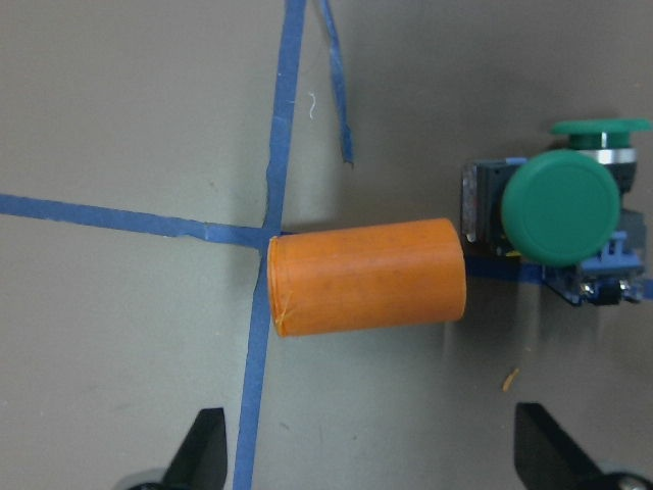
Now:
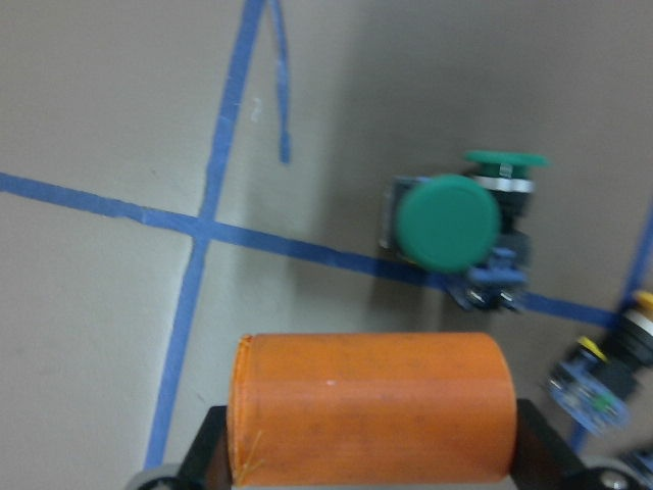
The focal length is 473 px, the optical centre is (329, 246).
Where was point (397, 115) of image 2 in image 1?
[469, 93]
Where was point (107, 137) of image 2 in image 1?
[160, 153]
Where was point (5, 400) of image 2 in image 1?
[82, 437]
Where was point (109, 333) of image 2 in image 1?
[181, 359]
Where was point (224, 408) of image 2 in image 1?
on the gripper
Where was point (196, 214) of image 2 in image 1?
[260, 225]
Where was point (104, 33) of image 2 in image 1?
[147, 43]
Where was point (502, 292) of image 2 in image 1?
[620, 282]
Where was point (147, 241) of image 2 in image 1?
[211, 259]
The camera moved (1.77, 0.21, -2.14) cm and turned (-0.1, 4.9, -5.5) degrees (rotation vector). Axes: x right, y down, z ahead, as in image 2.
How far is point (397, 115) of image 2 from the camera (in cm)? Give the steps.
Same point in image 1: (469, 93)
Lens distortion: small
Corrected for the turn = (469, 93) rotated by (0.1, -4.9, 5.5) degrees = (440, 107)
Shift in x = 440 - 397 = 43 px
Pixels from centre = 440 - 329 = 111 px
Depth = (focal length · move right - pixels from centre · move ahead) / shift = (473 · 1.77 - 111 · (-2.14)) / 43 = (837.21 - (-237.54)) / 43 = 1074.75 / 43 = 25.0 cm
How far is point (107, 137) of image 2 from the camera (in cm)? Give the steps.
Same point in image 1: (160, 153)
Lens distortion: small
Corrected for the turn = (160, 153) rotated by (0.1, -4.9, 5.5) degrees = (123, 131)
Shift in x = 123 - 107 = 16 px
Pixels from centre = 123 - 329 = -206 px
Depth = (focal length · move right - pixels from centre · move ahead) / shift = (473 · 1.77 - (-206) · (-2.14)) / 16 = (837.21 - 440.84) / 16 = 396.37 / 16 = 24.8 cm
